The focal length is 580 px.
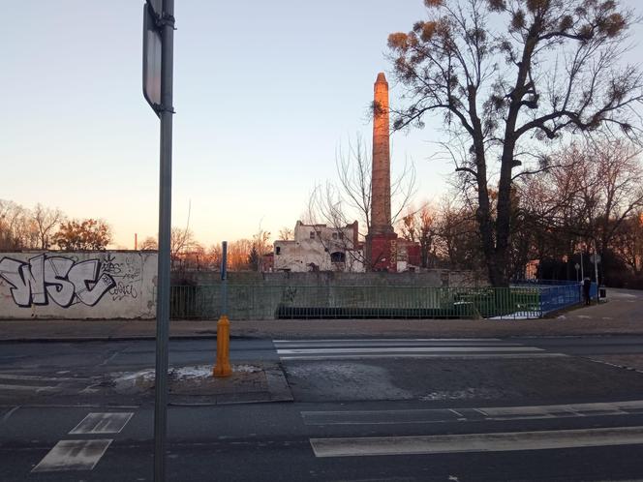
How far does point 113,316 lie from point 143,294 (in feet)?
3.93

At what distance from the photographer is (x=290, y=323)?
19.0 meters

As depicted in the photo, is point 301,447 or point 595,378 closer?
point 301,447

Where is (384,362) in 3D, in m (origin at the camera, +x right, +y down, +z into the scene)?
(1.24, 2.38, 11.33)

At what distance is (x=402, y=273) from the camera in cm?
3234

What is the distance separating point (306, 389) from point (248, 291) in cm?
1265

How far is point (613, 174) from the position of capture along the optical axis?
52.1m

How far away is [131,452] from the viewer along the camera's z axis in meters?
5.83

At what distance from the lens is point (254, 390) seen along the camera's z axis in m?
8.68

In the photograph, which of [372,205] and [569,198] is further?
[372,205]

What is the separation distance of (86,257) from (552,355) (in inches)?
553

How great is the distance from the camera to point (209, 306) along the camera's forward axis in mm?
20375

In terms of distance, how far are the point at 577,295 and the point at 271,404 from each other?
1045 inches

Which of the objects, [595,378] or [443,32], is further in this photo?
[443,32]

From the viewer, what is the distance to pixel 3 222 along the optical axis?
2940 inches

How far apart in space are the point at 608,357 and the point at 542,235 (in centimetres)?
1609

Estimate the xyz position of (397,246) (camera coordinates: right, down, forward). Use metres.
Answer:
(6.11, 0.43, 46.56)

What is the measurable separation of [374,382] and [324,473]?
4.33 m

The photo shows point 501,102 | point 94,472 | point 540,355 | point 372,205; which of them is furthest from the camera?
point 372,205

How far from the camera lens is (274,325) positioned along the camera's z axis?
60.0ft

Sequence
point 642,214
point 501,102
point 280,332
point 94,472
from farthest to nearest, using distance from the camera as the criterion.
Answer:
point 642,214, point 501,102, point 280,332, point 94,472

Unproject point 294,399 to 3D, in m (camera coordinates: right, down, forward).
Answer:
(-0.39, 2.31, 8.47)

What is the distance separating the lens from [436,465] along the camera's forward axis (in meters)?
5.57
